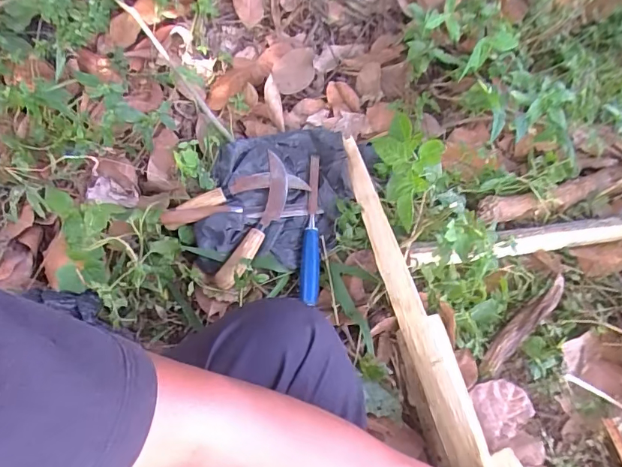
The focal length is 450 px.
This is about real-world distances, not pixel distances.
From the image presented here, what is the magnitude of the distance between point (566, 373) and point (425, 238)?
9.04 inches

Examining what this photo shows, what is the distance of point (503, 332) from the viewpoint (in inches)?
22.01

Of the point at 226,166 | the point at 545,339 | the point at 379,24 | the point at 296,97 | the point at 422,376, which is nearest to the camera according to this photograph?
the point at 422,376

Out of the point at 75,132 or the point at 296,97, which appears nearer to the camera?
the point at 75,132

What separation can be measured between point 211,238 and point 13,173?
27.1 cm

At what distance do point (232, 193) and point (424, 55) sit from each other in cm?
35.5

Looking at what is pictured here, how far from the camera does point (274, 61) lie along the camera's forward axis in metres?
0.763

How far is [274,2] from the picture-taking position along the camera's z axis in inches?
31.91

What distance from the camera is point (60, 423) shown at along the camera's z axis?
0.663 ft

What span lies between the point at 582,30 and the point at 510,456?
0.728 meters

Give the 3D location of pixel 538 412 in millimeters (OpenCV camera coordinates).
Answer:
(263, 207, 525)

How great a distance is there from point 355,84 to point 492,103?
0.308m

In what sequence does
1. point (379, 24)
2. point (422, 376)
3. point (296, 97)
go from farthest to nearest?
point (379, 24) > point (296, 97) > point (422, 376)

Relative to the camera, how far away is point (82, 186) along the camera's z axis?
64.9cm

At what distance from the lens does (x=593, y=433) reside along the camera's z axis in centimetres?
49.9

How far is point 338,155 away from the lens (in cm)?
65.0

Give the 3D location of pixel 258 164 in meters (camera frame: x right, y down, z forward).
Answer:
(-0.074, -0.098, 0.641)

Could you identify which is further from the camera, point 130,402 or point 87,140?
point 87,140

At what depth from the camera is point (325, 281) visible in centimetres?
60.4

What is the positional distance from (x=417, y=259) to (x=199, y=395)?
391mm

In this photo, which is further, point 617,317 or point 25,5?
point 25,5

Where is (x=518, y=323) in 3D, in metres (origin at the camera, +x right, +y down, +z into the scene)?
(0.255, 0.111, 0.558)

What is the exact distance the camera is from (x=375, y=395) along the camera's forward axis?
0.502 m
